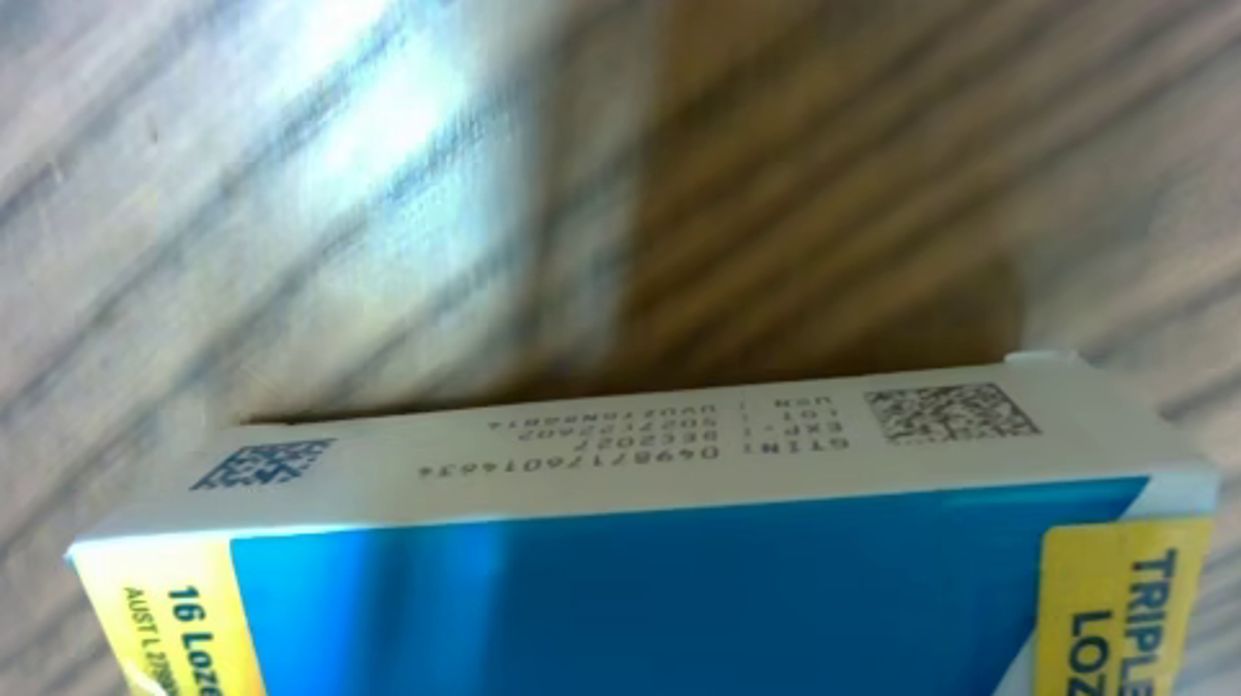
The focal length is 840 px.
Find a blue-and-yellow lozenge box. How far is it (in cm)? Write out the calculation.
Pixel: (708, 656)
Edge pixels: (112, 640), (1182, 640)
Span in pixels = 1182 - 112 = 1070 px
Physical span ≈ 7.7 cm
Depth = focal length × physical span / span in pixels = 840 × 7.7 / 1070 = 6.0 cm
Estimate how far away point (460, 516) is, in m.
0.057
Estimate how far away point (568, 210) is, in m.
0.076
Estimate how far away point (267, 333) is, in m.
0.081
